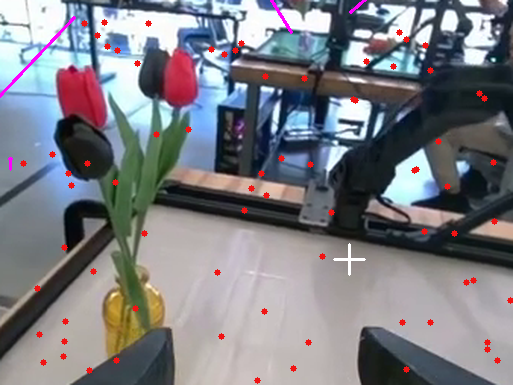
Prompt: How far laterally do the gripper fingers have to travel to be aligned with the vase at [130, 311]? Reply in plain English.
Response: Relative to the jaws, the side-to-side position of the vase at [130, 311] is 10.3 centimeters left.

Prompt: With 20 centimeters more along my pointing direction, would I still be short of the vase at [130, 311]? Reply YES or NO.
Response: YES

